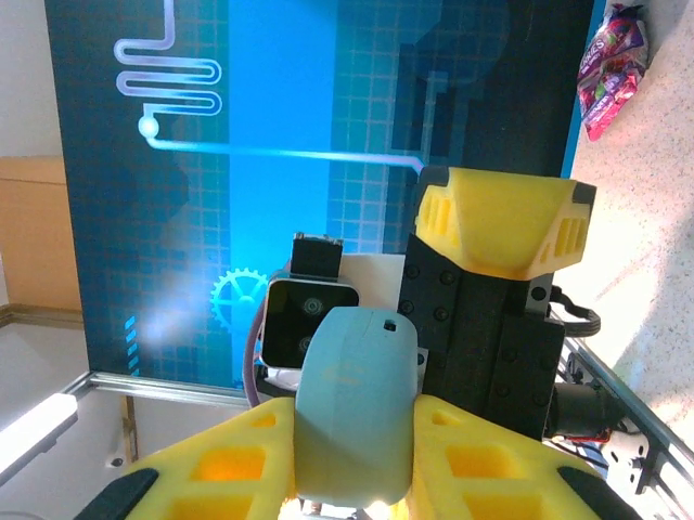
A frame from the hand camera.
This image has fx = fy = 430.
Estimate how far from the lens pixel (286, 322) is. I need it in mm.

184

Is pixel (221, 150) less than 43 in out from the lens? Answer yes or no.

yes

